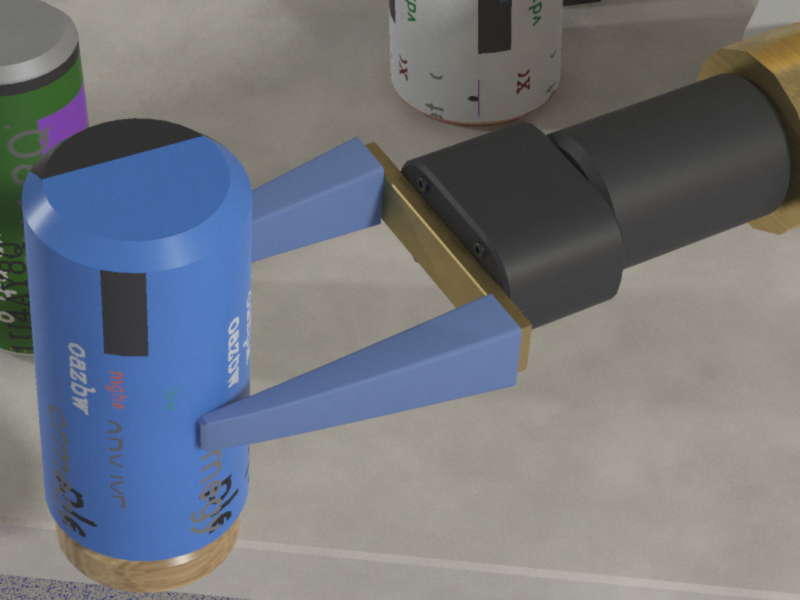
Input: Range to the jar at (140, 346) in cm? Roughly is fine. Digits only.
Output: 67
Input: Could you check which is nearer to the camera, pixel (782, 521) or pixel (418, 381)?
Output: pixel (418, 381)
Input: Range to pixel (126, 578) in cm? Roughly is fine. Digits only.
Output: 75
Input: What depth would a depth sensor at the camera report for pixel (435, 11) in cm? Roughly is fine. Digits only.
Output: 101
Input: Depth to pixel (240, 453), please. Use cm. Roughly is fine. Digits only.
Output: 73
